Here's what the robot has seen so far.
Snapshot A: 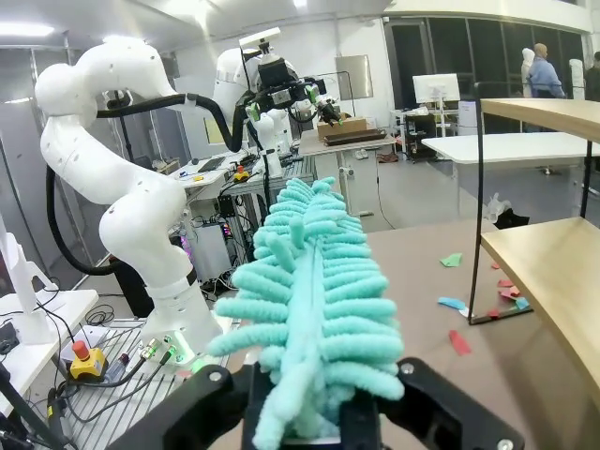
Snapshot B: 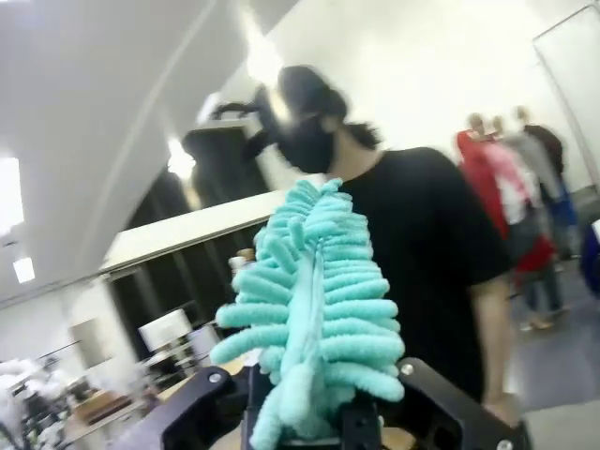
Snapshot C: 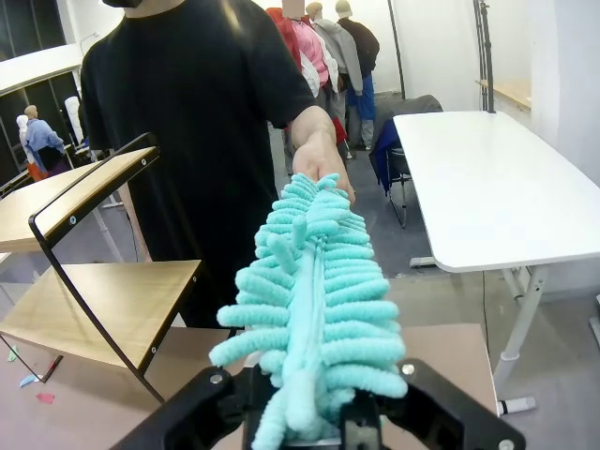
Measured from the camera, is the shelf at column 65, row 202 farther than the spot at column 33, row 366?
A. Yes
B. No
B
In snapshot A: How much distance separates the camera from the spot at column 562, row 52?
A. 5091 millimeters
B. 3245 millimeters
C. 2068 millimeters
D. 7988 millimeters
A
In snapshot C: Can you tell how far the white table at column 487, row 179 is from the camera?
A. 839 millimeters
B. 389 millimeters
A
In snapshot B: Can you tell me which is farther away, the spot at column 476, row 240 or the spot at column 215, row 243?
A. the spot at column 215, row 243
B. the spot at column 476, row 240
A
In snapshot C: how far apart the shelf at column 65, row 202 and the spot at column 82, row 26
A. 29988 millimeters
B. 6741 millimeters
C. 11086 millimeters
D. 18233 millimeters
B
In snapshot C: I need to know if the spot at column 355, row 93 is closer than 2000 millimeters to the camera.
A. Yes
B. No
B
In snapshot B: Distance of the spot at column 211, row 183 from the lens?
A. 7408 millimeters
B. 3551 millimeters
A
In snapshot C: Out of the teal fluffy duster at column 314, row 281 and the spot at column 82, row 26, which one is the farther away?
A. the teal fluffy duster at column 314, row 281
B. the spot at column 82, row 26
B
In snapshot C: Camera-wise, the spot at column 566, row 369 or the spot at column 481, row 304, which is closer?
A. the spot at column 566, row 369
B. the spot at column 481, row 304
A
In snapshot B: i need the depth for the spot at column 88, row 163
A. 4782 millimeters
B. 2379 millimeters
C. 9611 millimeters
B
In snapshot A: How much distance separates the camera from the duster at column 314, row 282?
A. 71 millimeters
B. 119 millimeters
B
